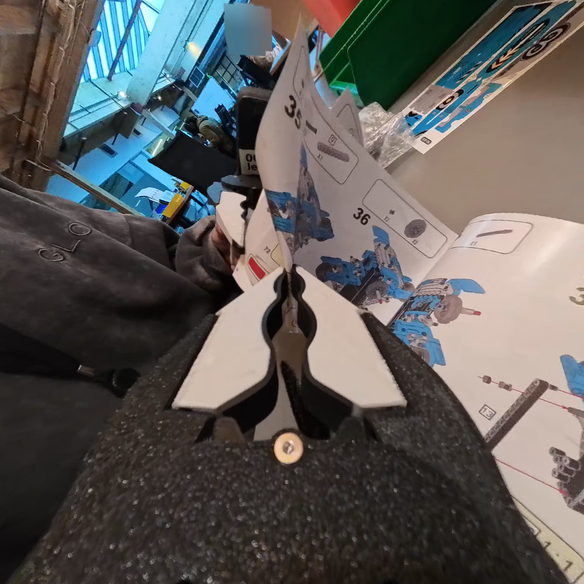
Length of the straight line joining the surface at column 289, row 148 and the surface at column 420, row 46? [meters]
0.385 m
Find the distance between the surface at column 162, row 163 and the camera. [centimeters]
113.8 cm
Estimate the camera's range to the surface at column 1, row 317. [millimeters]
228 mm
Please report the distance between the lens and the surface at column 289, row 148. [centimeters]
12.4 cm
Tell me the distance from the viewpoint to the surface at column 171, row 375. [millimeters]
72 mm
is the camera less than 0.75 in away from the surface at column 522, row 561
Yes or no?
no
